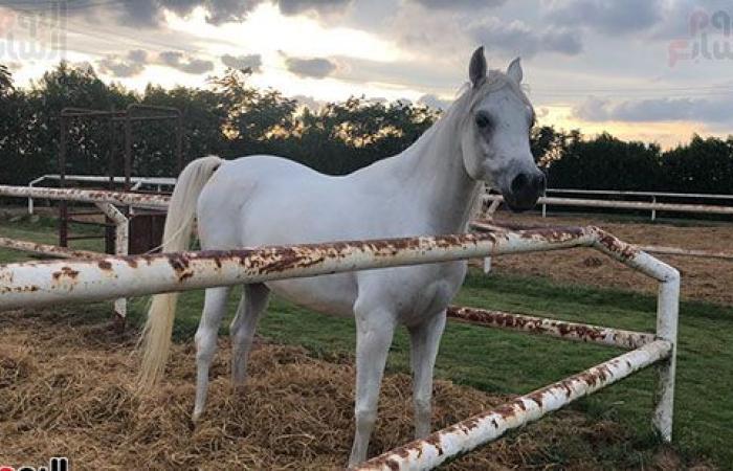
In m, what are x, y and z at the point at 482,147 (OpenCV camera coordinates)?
(0.45, -0.34, 2.58)

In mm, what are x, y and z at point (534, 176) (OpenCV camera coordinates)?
(601, -212, 2393)

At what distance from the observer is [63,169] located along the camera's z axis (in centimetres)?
1102

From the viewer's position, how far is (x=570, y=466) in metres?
2.98

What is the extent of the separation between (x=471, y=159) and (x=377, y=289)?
64 centimetres

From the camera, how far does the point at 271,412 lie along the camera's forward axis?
339 cm

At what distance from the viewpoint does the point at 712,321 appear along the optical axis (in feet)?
21.8

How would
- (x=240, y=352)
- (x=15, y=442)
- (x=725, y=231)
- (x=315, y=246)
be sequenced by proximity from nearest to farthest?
(x=315, y=246)
(x=15, y=442)
(x=240, y=352)
(x=725, y=231)

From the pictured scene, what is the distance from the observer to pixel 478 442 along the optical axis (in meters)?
1.71

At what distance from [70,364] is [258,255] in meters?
3.51

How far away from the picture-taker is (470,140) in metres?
2.65

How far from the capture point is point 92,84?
28906 millimetres

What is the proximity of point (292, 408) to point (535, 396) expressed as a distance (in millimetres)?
1778

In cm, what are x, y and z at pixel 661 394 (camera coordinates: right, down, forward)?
(134, 72, 304)

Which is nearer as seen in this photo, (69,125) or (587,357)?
(587,357)

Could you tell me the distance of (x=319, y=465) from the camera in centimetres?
289

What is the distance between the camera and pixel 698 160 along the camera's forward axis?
893 inches

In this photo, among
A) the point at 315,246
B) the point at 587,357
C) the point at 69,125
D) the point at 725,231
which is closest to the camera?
the point at 315,246

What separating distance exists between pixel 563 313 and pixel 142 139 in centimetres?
2052

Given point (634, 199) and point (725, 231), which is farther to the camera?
point (634, 199)

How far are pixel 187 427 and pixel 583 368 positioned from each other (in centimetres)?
283

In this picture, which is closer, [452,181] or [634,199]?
[452,181]

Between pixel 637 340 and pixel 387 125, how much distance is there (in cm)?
3019
